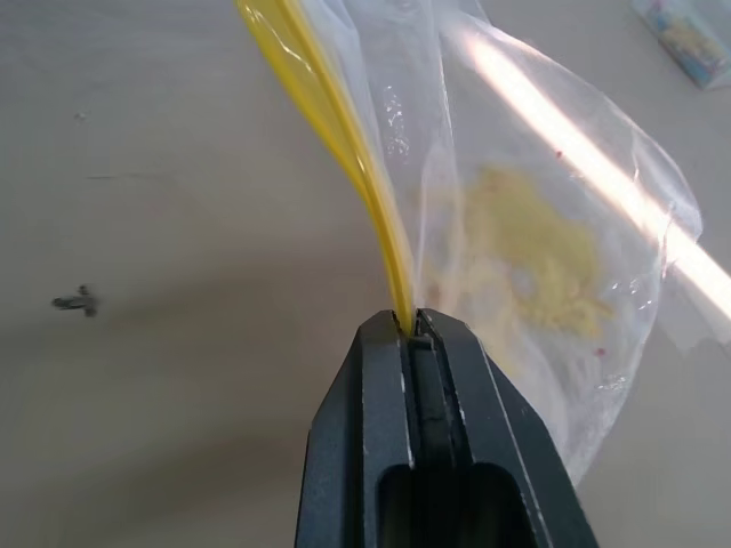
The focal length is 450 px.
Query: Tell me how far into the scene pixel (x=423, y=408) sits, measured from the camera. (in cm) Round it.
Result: The depth is 7 cm.
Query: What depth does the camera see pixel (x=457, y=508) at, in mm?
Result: 61 mm, roughly.
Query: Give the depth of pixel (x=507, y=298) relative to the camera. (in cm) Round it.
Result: Close to 15 cm.
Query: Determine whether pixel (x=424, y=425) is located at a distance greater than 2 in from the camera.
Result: yes
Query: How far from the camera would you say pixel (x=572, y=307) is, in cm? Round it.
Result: 16 cm from the camera.
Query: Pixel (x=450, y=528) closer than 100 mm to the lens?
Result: yes
